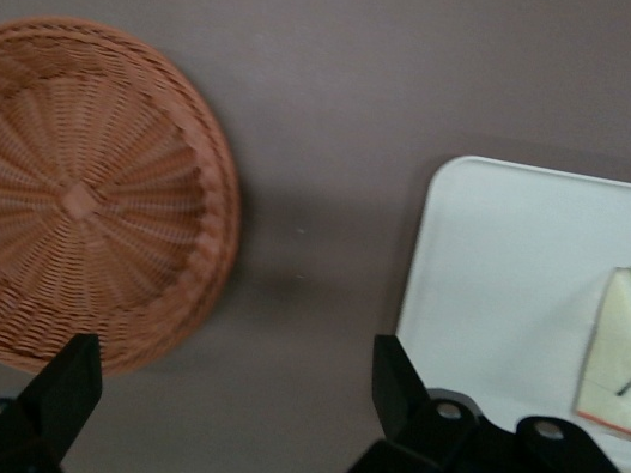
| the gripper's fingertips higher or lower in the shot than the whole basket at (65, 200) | lower |
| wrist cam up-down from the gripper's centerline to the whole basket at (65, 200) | up by 0.3 centimetres |
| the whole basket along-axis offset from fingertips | 25.3 centimetres |
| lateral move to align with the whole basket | left by 17.3 centimetres |
